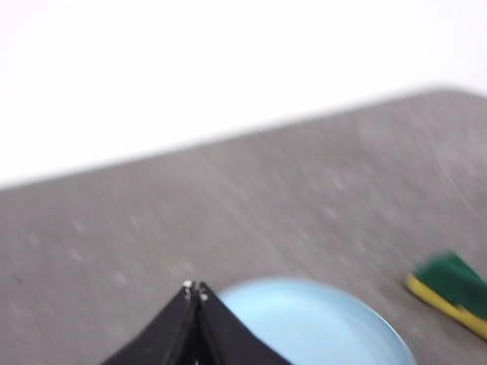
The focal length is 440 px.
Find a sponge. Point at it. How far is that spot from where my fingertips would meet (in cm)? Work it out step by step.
Where the fingertips would meet: pixel (195, 297), depth ≈ 13.3 cm
Sponge: pixel (458, 293), depth ≈ 45.7 cm
Ahead = object depth - fingertip depth = 45.7 - 13.3 = 32.4 cm
Right of the fingertips ≈ 27.0 cm
Down from the fingertips ≈ 6.1 cm
Total distance = sqrt(ahead^2 + right^2 + down^2) = sqrt(32.4^2 + 27.0^2 + 6.1^2) = 42.6 cm
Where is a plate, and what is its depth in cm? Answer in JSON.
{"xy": [315, 339], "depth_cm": 44.1}
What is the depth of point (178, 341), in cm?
9.5
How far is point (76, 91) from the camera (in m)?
0.750
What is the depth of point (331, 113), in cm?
98.8
